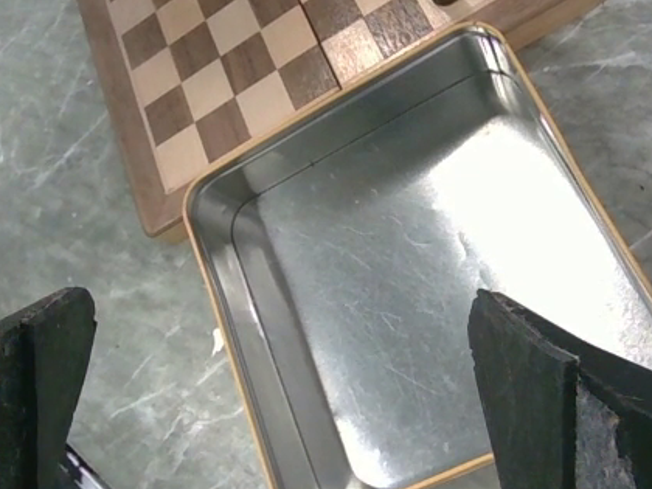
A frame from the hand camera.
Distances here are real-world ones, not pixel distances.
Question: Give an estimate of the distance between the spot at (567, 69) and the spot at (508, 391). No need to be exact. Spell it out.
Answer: Twenty-seven centimetres.

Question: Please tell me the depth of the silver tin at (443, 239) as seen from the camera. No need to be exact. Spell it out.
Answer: Thirty-five centimetres.

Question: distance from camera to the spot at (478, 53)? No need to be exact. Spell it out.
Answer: Thirty-four centimetres.

